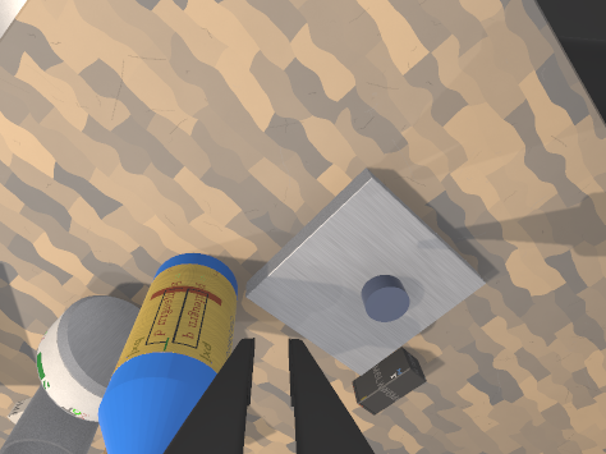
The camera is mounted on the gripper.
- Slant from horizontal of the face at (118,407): 59 degrees
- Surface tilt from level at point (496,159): 0 degrees
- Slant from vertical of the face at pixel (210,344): 0 degrees
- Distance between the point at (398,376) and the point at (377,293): 3.9 inches
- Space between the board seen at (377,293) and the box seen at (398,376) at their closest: 0.7 inches
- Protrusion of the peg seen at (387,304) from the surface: 0.6 inches
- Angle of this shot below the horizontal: 61 degrees
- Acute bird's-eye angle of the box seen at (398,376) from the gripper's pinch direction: 47 degrees
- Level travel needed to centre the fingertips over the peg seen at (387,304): 4.0 inches
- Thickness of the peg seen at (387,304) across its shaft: 1.3 inches
